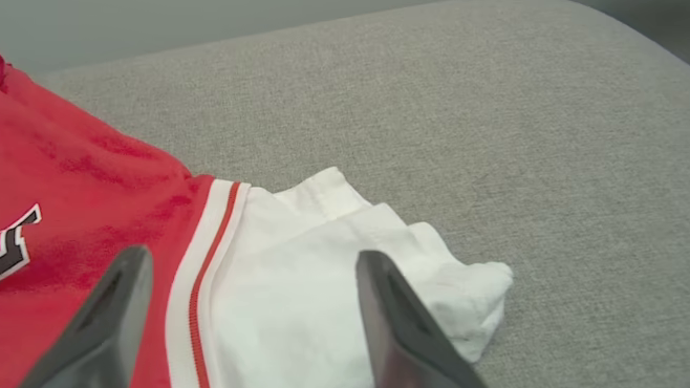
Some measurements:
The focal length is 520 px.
**What margin of depth does the spot at (52,109) have over the spot at (422,354) (millimeters)? Roughly is fine.**
216 mm

**Which would the camera see as farther away: the spot at (259,120) or the spot at (490,230)?**
the spot at (259,120)

**For this image, determine the depth of the spot at (164,244). Answer in millimeters. Roughly is fine.**
211 mm

**quick q: the spot at (181,151) farther from cam than the spot at (680,78)? Yes or no?**
no

**How far is it from the spot at (490,230) over to the spot at (259,120) (millimeters)? Roughly is fine.**
140 mm

